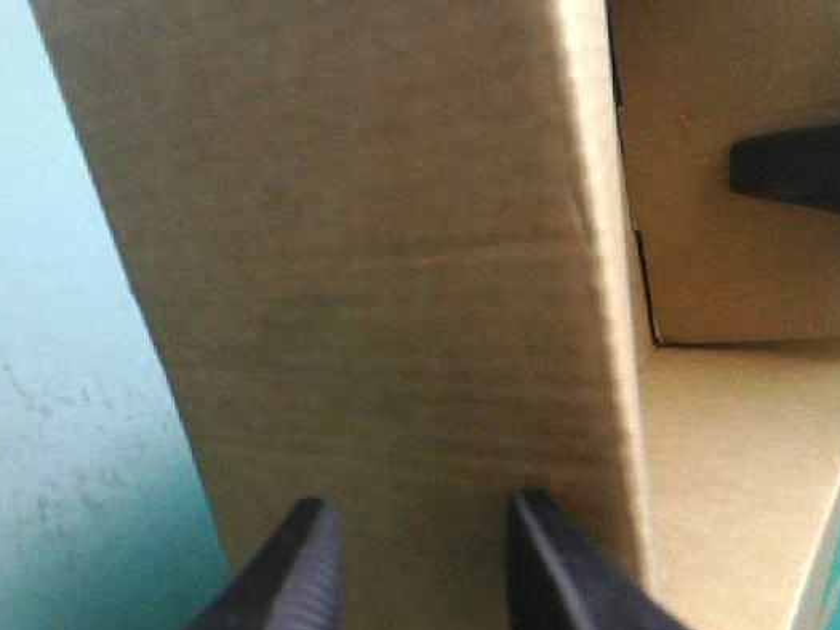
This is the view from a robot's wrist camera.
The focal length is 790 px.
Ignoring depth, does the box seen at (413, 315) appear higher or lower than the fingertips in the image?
The box seen at (413, 315) is higher in the image.
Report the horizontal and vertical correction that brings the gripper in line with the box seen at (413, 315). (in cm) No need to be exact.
The sideways and vertical offset from the gripper's axis to the box seen at (413, 315) is 0 centimeters left and 3 centimeters up.
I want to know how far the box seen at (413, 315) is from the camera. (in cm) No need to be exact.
From where the picture was taken, the box seen at (413, 315) is about 12 centimeters away.
